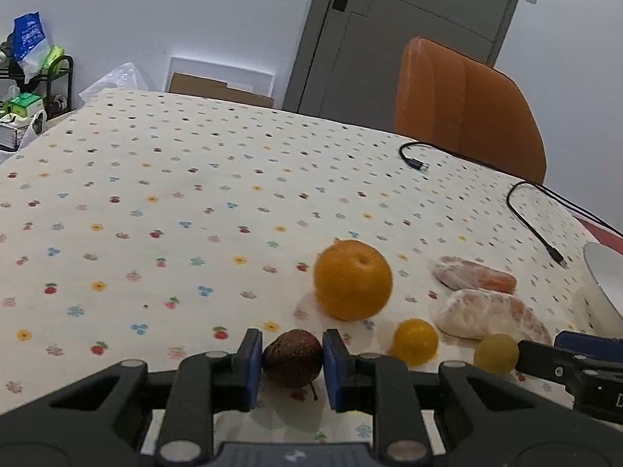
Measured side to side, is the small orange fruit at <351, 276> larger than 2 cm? yes
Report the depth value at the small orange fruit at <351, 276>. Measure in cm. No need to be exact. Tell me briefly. Maybe 19 cm.
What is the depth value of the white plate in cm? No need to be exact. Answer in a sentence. Its depth is about 32 cm.
